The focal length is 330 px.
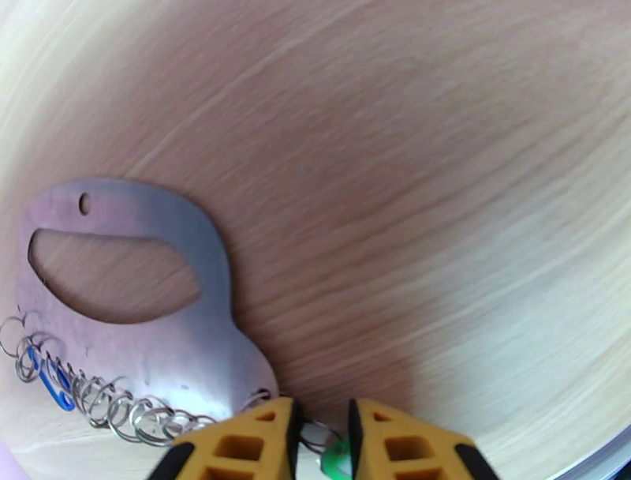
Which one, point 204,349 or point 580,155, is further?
point 204,349

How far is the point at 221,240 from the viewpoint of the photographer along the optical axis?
8.6cm

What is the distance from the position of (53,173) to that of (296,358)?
118 mm

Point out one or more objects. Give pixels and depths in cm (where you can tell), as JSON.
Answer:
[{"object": "wooden table", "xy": [441, 205], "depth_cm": 7.6}, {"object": "blue key", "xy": [54, 391]}, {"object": "green key", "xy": [334, 459], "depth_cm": 8.4}, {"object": "keyring", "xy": [186, 348]}]

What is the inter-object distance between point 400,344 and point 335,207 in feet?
0.131

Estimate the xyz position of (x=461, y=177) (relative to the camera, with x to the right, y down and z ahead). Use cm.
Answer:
(3.3, -1.7, 7.3)

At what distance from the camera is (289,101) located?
0.076 metres

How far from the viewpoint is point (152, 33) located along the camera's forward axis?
0.253 ft

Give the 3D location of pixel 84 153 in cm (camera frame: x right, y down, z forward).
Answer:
(-8.5, -3.4, 8.9)

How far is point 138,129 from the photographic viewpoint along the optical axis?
0.276 feet

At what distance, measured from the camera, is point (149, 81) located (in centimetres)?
8.1

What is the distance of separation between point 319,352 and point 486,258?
0.168ft

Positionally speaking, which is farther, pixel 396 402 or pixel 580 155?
pixel 396 402

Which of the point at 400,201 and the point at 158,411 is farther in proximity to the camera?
the point at 158,411

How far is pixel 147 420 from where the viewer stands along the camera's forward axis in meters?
0.103

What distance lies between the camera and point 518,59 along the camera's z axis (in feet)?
0.208

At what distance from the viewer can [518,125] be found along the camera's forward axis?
68 mm

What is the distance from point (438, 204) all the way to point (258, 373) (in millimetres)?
68
